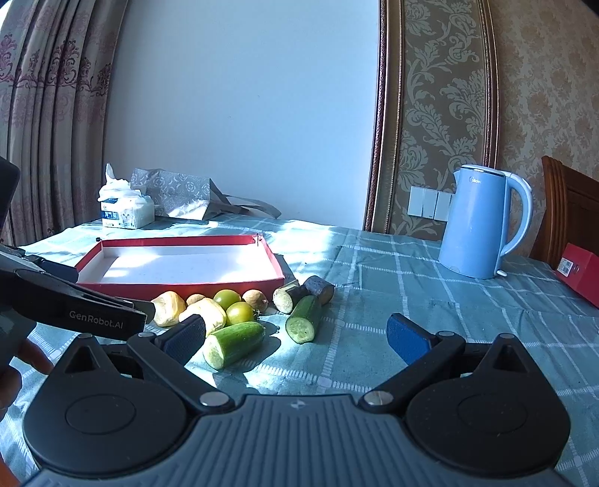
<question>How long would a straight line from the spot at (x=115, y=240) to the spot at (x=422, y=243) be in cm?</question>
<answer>72.0</answer>
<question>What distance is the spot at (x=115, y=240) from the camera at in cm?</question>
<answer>44.6</answer>
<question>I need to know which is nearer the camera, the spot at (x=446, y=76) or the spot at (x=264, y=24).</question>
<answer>spot at (x=446, y=76)</answer>
